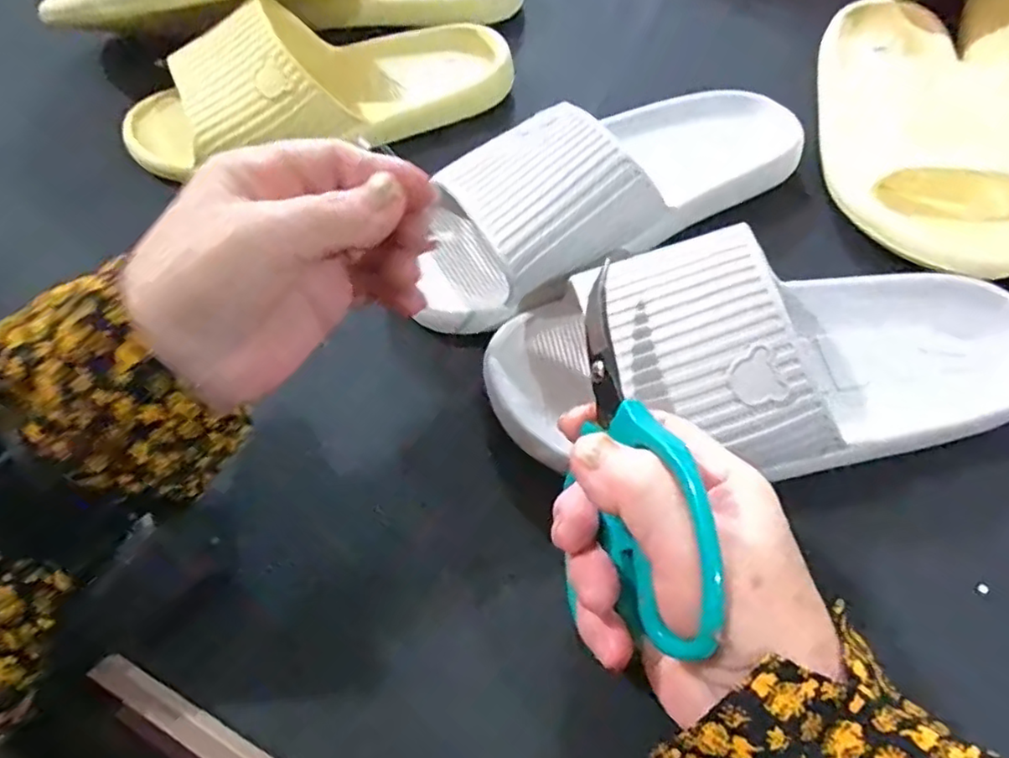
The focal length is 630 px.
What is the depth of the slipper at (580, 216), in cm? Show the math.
Edge pixels: (417, 319), (802, 126)
Actual span parallel to the image plane ~ 22.7 cm
Span in the image = sqrt((802 - 417)**2 + (319 - 126)**2) = 431 px
Depth = focal length * actual span / span in the image = 630 * 22.7 / 431 = 33.2 cm
